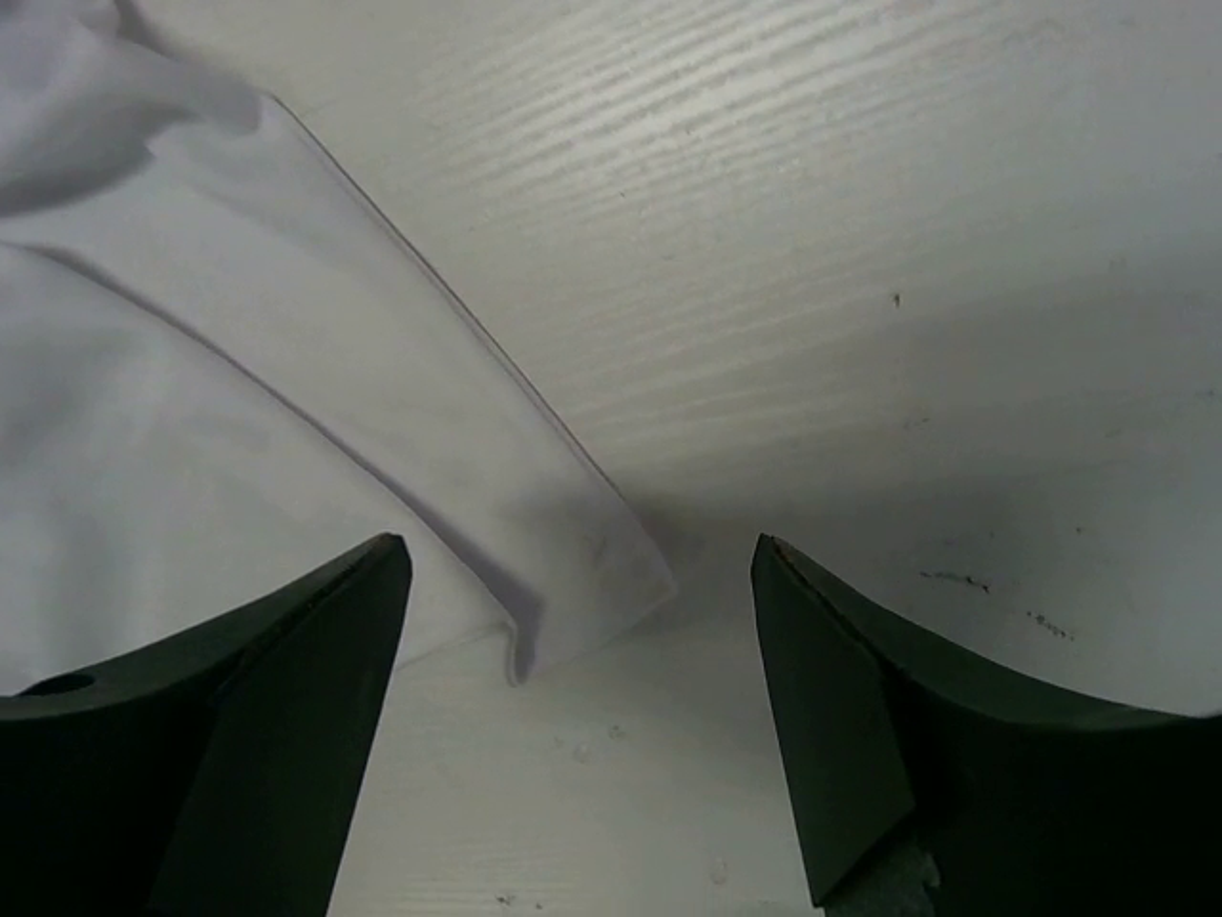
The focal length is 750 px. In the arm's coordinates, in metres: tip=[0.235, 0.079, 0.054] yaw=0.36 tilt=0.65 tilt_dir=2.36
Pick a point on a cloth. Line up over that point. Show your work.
Cloth: pixel (249, 386)
Spot straight below the gripper: (638, 487)
Gap right in the image ≈ -0.115 m
Gap up in the image ≈ 0.019 m
Image right, in the arm's axes = (cos(yaw), sin(yaw)) = (cos(0.36), sin(0.36)) = (0.936, 0.352)
Image up, in the arm's axes = (-sin(yaw), cos(yaw)) = (-0.352, 0.936)
Move = gap right × image right + gap up × image up = -0.115 × (0.936, 0.352) + 0.019 × (-0.352, 0.936) = (-0.114, -0.023) m
Target = tip + move = (0.235, 0.079) + (-0.114, -0.023) = (0.121, 0.056) m
Distance to move = √((-0.114)² + (-0.023)²) = 0.116 m
Lined up to begin with (within 0.02 m)? 0.116 ≥ 0.02, so no
